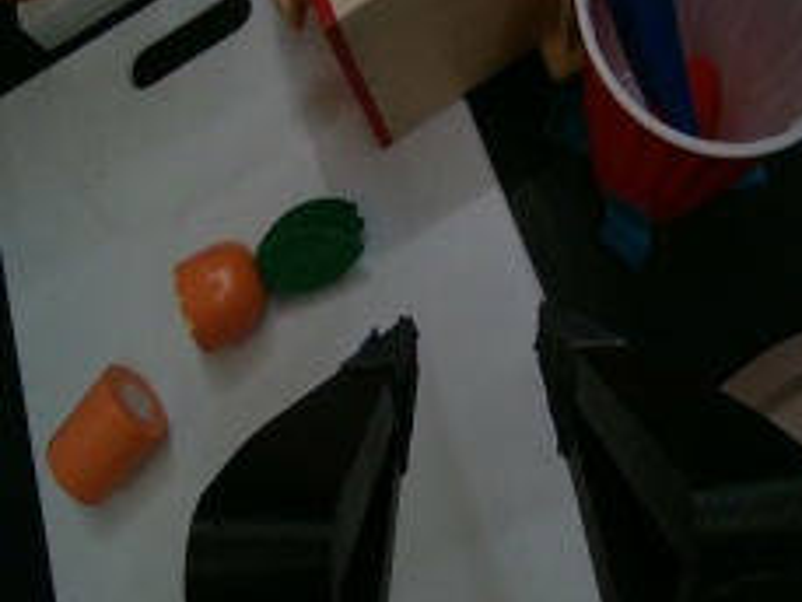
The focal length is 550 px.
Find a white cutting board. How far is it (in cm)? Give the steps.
Pixel: (106, 183)
Endpoints: (23, 366), (539, 284)
Span in the image = √((539 − 23)² + (366 − 284)²) = 522 px
Actual span ≈ 27.9 cm
Distance = focal length × actual span ÷ span in the image = 550 × 27.9 ÷ 522 = 29.4 cm
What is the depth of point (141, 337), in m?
0.29
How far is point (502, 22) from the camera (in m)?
0.27
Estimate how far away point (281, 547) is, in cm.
7.0
